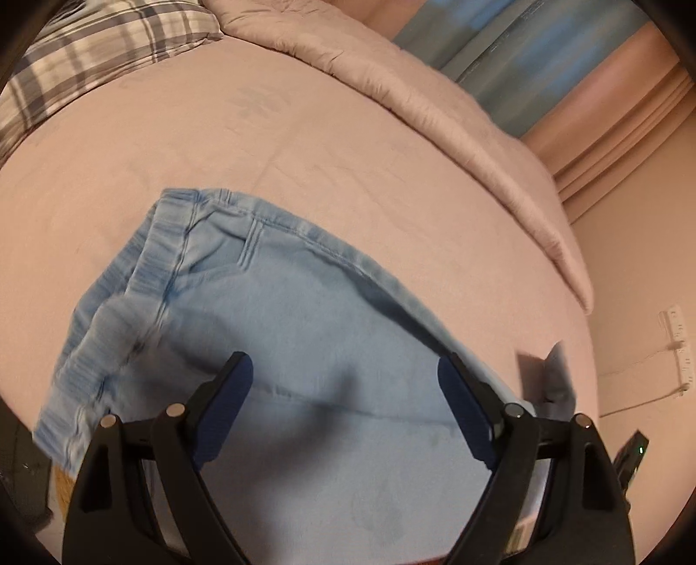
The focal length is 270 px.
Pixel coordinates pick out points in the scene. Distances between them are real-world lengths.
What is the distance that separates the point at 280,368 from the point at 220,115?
0.291 meters

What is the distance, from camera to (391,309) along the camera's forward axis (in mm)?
220

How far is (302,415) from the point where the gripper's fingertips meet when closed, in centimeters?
5.5

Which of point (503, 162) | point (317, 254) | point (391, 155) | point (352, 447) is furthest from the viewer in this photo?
point (503, 162)

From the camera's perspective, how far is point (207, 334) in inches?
5.63

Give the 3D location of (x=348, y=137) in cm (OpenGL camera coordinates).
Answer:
(0.2, 21.3, -33.8)

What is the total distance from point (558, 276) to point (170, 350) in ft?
2.548

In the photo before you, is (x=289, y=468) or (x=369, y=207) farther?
(x=369, y=207)

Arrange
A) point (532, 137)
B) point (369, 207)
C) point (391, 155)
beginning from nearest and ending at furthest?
point (369, 207)
point (391, 155)
point (532, 137)

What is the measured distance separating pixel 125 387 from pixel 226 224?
0.133 metres

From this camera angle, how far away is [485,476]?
19.3 centimetres

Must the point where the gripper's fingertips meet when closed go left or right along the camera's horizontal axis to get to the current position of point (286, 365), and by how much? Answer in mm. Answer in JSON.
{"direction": "left", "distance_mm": 37}

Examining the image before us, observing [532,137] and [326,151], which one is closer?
[326,151]

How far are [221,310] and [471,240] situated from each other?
35.1 cm

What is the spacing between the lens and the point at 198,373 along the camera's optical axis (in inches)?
5.20

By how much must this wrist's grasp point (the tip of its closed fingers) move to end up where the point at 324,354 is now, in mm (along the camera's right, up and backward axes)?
(-15, -10, -44)

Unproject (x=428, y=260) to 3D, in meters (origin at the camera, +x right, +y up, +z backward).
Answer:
(0.091, 0.031, -0.290)

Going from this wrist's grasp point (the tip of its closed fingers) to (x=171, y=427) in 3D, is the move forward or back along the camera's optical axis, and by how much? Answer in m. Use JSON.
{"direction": "back", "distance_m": 0.073}

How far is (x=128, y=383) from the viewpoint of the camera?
0.108m

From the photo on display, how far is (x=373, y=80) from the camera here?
44.7cm

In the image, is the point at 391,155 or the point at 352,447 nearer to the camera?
the point at 352,447

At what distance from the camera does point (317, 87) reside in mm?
390

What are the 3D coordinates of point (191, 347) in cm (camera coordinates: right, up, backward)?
(-9.0, -3.4, -13.5)

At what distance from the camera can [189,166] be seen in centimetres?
19.8

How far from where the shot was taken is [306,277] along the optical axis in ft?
0.646

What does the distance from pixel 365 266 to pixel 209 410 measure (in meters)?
0.160

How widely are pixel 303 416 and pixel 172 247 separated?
136 millimetres
